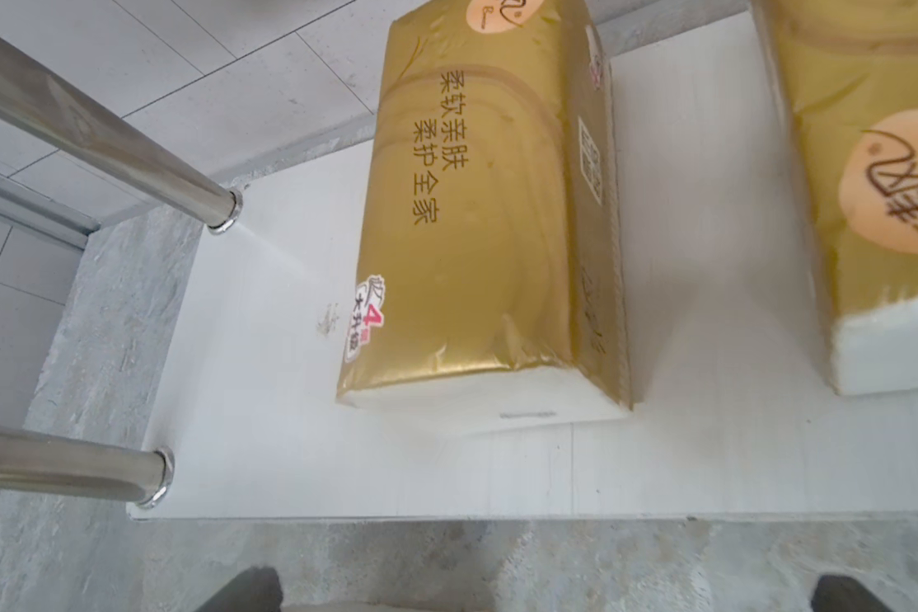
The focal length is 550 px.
Operator: What's the offset between my fingertips and the stowed gold pack at (487,338), per axis of my own frame? Use a full sentence.
Robot: Relative to the jaws and in their own frame, the stowed gold pack at (487,338) is 17 mm to the left, 1 mm up and 75 mm forward.
Operator: For alignment with the shiny metal leg at (64,472), is a rightward move of the end effector required?
Robot: Nope.
